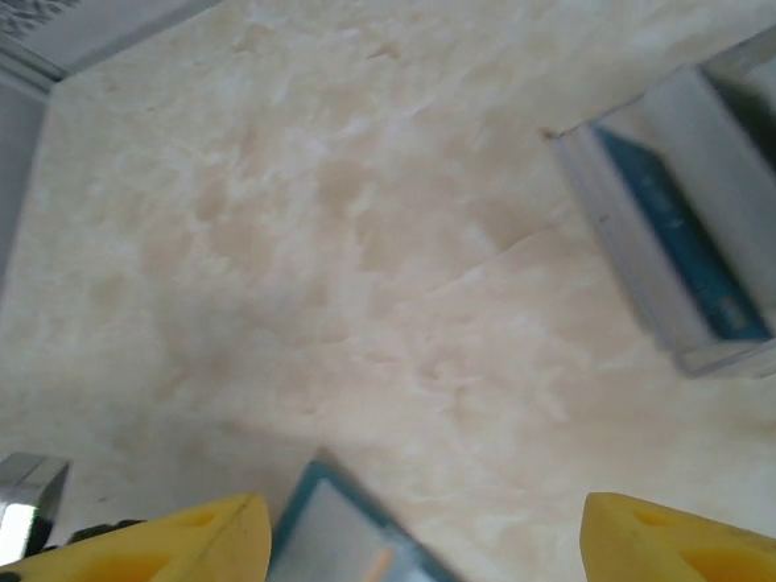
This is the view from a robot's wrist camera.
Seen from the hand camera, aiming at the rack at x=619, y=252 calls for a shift up.
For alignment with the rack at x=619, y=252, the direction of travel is right.
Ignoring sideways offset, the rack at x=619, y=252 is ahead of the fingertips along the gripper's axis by 3.5 inches.
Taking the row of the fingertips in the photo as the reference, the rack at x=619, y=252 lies above it.
